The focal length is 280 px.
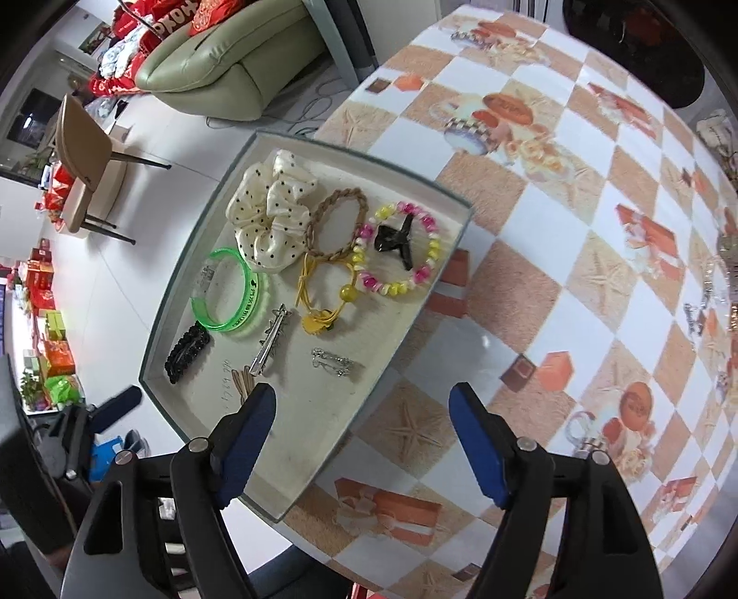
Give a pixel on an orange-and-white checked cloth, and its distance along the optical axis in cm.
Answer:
[531, 323], 18.4 cm

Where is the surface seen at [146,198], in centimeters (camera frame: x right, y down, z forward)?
(-119.0, -64.1, 113.8)

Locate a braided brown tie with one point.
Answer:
(339,226)

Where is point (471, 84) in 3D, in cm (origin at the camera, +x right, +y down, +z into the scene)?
(11.2, -23.5, 20.2)

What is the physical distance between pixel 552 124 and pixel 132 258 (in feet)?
5.55

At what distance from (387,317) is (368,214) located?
0.275ft

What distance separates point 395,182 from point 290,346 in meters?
0.15

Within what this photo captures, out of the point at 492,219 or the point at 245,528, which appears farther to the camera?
the point at 245,528

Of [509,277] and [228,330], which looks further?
[228,330]

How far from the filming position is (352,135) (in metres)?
0.23

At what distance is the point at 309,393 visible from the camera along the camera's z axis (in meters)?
0.22

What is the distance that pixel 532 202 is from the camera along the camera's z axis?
187mm

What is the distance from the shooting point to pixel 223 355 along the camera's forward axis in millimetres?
239

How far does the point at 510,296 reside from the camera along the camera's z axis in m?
0.19

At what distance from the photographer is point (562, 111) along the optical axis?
17.6cm

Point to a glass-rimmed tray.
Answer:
(185, 277)

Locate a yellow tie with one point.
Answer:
(325, 295)

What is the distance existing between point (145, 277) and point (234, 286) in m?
1.26

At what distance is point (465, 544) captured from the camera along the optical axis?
0.18 metres

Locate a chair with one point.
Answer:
(88, 175)

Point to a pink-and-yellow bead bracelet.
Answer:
(421, 275)

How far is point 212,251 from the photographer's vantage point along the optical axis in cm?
25.0

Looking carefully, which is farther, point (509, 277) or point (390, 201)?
point (390, 201)
